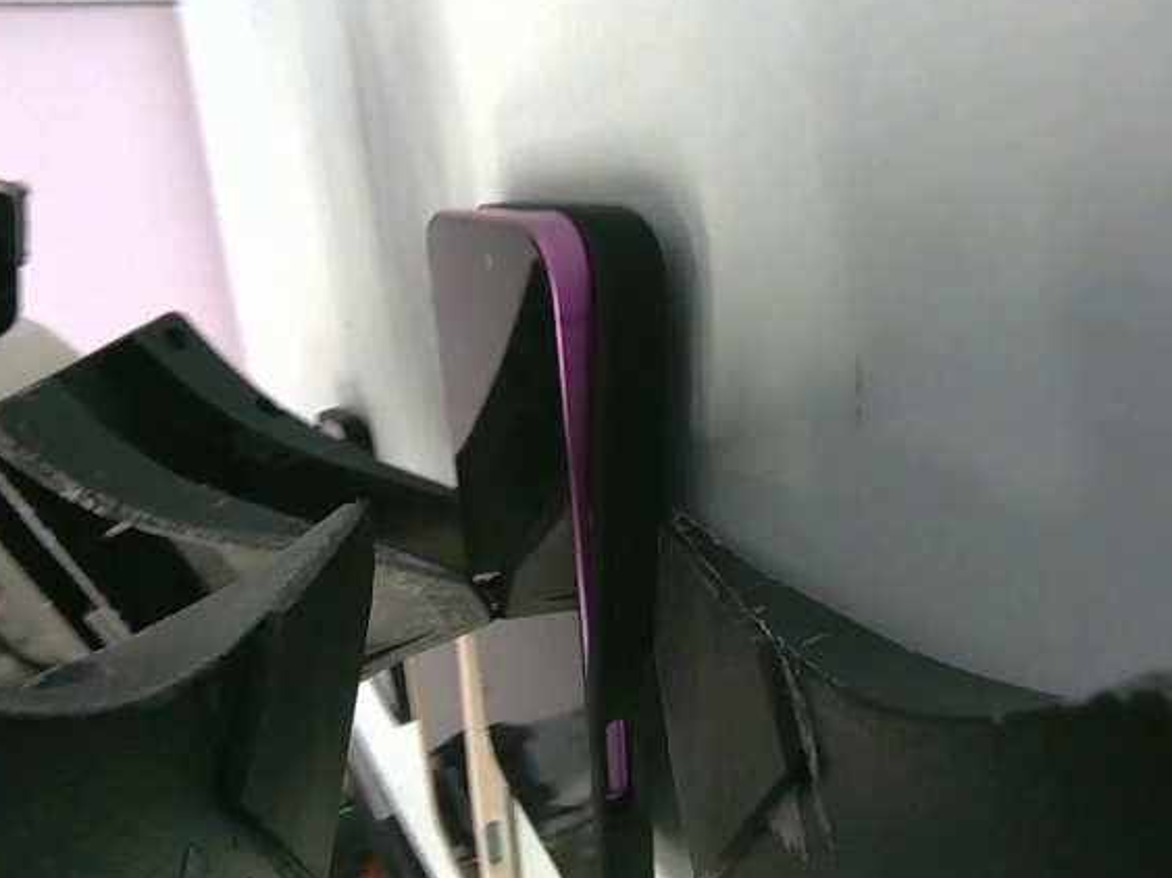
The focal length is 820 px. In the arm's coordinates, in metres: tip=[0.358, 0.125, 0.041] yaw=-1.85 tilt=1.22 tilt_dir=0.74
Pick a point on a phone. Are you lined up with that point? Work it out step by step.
Phone: at (544, 290)
Going straight down, the gripper lands at: (539, 510)
Offset right in the image ≈ 0.009 m
Offset up in the image ≈ 0.043 m
Image right, in the arm's axes = (cos(yaw), sin(yaw)) = (cos(-1.85), sin(-1.85)) = (-0.276, -0.961)
Image up, in the arm's axes = (-sin(yaw), cos(yaw)) = (0.961, -0.276)
Move = offset right · image right + offset up · image up = 0.009 · (-0.276, -0.961) + 0.043 · (0.961, -0.276) = (0.039, -0.021) m
New position = tip + move = (0.358, 0.125) + (0.039, -0.021) = (0.397, 0.104) m
Length of the move = √(0.039² + (-0.021)²) = 0.044 m
Lined up (within 0.02 m)? 0.044 ≥ 0.02, so no
